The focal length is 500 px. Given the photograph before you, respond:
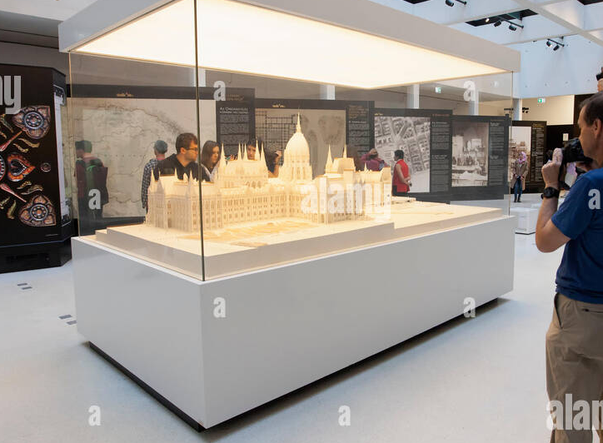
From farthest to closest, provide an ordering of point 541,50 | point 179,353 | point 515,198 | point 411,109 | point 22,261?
point 541,50, point 515,198, point 22,261, point 411,109, point 179,353

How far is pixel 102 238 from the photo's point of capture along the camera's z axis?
4778 millimetres

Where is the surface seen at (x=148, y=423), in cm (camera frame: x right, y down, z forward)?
(-107, 143, 362)

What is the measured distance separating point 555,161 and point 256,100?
3.24 meters

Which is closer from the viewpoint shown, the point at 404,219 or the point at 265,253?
the point at 265,253

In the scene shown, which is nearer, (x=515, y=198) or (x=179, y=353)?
(x=179, y=353)

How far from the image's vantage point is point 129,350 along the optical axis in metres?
4.24

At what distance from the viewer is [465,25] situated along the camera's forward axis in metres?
17.5

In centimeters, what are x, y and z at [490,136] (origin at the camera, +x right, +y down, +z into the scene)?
(271, -122, 703)

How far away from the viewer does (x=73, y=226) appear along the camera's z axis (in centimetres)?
978

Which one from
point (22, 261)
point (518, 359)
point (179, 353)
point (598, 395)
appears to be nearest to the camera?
point (598, 395)

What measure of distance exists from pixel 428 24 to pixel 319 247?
2.47 meters

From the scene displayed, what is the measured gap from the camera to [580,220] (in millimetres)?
1992

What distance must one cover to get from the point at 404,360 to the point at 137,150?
306 centimetres

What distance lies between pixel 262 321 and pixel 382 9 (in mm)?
2794

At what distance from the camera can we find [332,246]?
13.8ft

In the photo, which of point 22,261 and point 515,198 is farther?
point 515,198

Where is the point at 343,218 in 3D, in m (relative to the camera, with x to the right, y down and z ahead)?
(0.43, -0.02, 4.90)

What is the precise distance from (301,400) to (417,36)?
133 inches

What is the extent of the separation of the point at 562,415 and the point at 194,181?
2748mm

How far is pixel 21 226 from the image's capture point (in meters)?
8.59

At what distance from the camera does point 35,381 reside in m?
4.35

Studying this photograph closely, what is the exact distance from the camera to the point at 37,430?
359 cm
